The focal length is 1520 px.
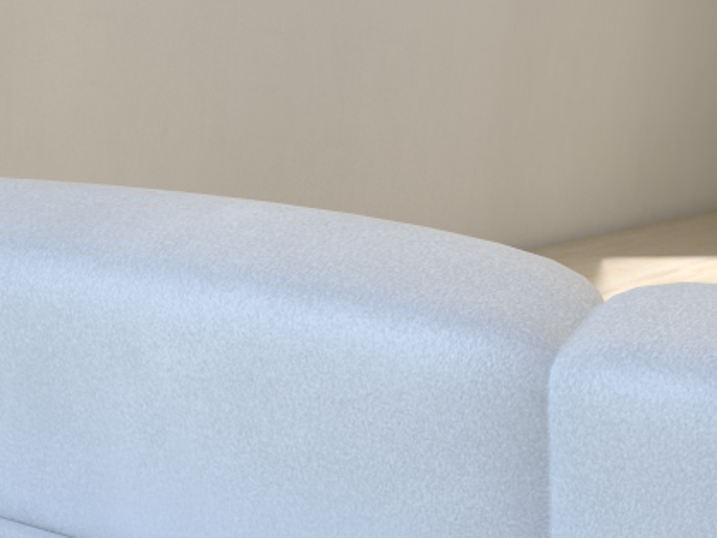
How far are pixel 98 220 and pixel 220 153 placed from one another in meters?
3.91

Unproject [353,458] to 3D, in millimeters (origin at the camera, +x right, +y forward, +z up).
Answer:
(-4, 1041, -130)

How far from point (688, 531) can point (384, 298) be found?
250 millimetres

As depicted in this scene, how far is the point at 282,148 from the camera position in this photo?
5380 mm

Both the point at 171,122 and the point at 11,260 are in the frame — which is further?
the point at 171,122

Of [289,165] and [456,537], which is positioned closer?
[456,537]

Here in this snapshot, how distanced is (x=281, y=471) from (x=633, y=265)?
639 cm

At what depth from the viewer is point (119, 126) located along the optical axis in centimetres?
456

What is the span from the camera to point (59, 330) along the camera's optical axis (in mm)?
1131

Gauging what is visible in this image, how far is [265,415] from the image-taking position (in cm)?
106

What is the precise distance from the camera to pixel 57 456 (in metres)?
1.19

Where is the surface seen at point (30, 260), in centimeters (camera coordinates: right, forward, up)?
(-24, 114, 1)

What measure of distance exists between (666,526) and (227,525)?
13.7 inches

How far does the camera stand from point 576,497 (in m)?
0.97

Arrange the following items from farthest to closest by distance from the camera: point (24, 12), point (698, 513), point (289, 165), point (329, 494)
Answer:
point (289, 165) > point (24, 12) > point (329, 494) > point (698, 513)

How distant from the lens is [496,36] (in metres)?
6.81

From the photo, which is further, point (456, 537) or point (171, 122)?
point (171, 122)

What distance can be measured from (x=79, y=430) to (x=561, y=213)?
6.84m

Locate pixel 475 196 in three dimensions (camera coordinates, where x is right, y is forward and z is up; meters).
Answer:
(0.53, 6.88, 0.32)

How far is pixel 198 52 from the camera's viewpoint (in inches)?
191

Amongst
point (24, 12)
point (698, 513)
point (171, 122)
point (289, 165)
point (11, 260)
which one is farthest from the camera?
point (289, 165)

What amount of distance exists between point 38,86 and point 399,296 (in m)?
3.38

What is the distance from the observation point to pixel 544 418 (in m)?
0.97
